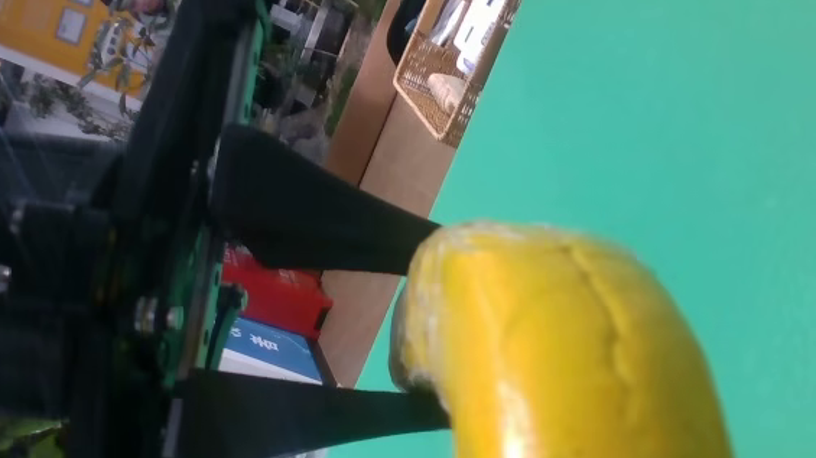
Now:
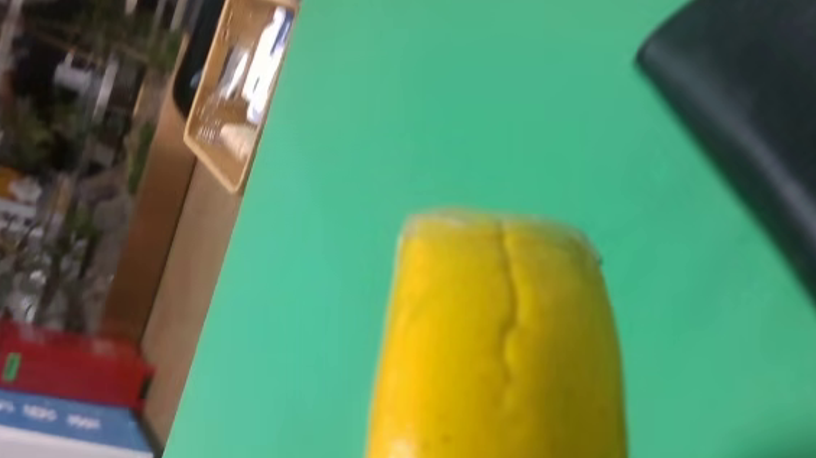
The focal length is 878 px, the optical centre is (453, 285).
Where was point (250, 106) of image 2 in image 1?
[461, 56]
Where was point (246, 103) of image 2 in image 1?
[456, 52]
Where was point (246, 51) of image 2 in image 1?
[462, 0]
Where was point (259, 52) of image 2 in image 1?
[475, 2]
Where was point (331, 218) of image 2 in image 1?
[562, 169]
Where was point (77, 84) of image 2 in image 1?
[289, 25]
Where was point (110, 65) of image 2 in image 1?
[321, 9]
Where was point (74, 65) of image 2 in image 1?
[288, 7]
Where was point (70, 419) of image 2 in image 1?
[252, 339]
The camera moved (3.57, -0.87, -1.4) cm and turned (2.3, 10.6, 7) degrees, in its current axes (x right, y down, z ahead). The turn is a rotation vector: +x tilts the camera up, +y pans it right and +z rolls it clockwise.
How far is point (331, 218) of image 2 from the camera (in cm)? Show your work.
Same point in image 1: (562, 169)
Lens distortion: small
Without the rotation = (562, 169) rotated by (-2.3, -10.6, -7) degrees = (387, 203)
Parallax in x = 387 - 331 = 56 px
Pixels from centre = 387 - 453 = -66 px
Depth = (focal length * move right - pixels from centre * move ahead) / parallax = (878 * 3.57 - (-66) * (-1.4)) / 56 = (3134.46 - 92.4) / 56 = 3042.06 / 56 = 54.3 cm
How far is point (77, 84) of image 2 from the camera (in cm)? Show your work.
Same point in image 1: (289, 25)
Lens distortion: small
Without the rotation = (289, 25) rotated by (-2.3, -10.6, -7) degrees = (85, 82)
Parallax in x = 85 - 77 = 8 px, too small to triangulate
Depth by eye ≈ 439.5 cm
